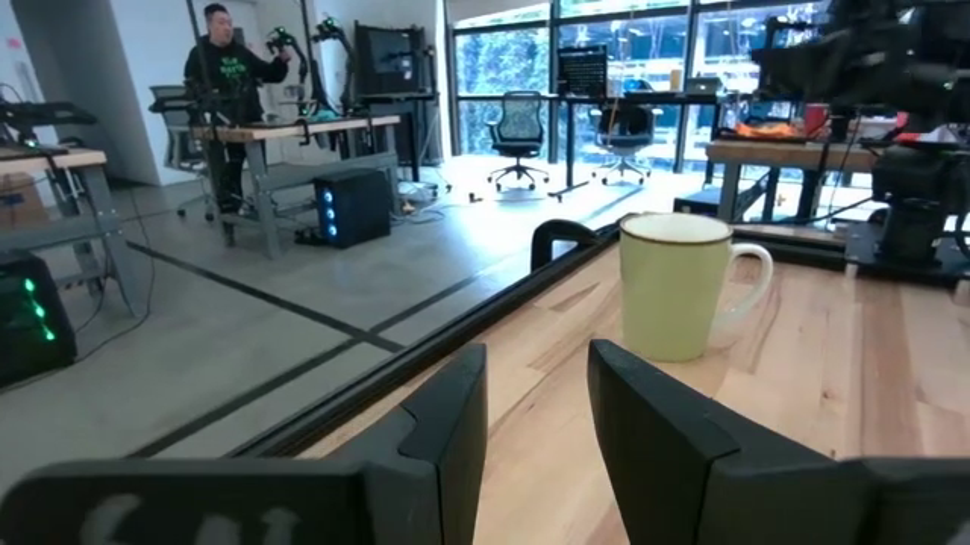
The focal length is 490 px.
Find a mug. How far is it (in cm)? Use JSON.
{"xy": [678, 252], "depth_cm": 39.6}
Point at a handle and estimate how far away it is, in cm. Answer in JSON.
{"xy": [732, 315], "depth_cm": 51.8}
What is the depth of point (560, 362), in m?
0.452
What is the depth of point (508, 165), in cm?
540.7
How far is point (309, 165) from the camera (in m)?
3.449
